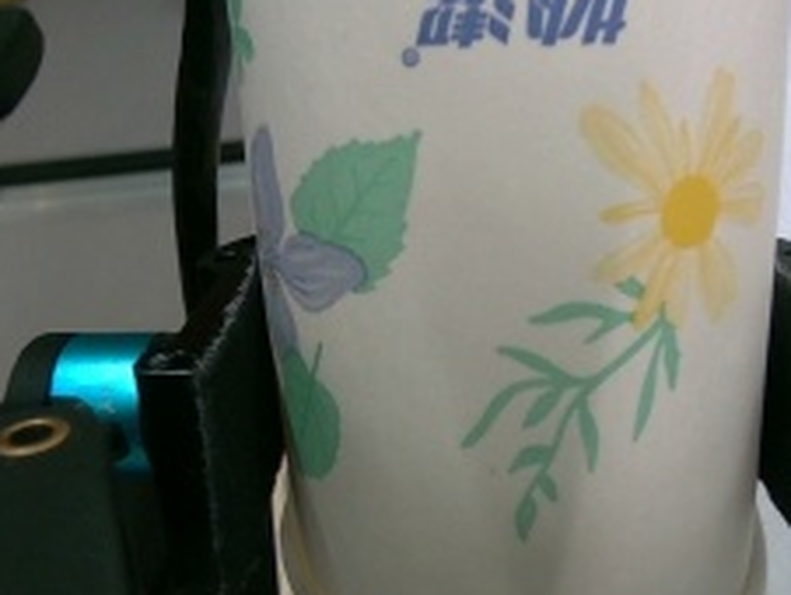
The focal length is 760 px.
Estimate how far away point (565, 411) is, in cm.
7.7
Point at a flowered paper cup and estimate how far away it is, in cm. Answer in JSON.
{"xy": [512, 64], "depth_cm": 6.7}
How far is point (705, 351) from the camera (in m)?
0.080
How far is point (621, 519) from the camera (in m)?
0.080
